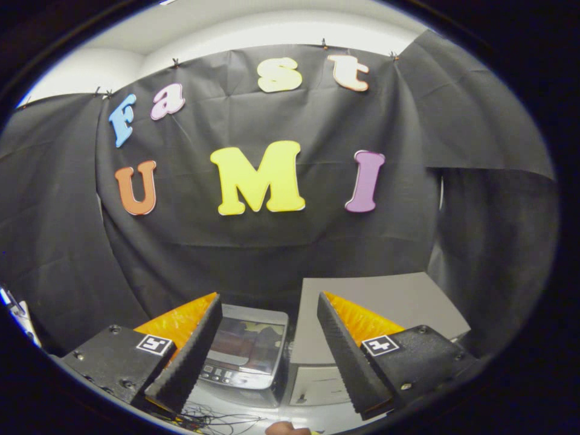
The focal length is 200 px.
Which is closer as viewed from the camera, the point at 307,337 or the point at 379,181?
the point at 307,337

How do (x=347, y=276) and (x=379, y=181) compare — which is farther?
(x=347, y=276)

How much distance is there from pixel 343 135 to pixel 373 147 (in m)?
0.136

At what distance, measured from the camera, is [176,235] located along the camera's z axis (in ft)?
2.778

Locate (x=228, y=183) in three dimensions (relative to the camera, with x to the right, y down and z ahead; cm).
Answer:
(-24.6, -15.9, 74.9)

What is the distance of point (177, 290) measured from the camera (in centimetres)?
95.7

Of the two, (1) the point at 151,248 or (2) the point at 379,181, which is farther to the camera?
(1) the point at 151,248

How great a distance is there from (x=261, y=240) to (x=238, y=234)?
4.16 inches

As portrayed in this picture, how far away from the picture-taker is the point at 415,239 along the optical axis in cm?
73.4

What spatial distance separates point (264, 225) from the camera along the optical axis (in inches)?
31.57

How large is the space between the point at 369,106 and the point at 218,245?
3.238 feet

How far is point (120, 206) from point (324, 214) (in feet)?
3.687

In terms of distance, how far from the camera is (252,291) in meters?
0.935

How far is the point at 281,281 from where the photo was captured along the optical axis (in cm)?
90.7

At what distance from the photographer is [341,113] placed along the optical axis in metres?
0.660

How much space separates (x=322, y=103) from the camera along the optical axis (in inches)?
25.63

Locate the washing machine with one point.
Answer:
(244, 353)

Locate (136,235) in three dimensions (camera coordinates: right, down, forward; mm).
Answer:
(-871, 120, 855)
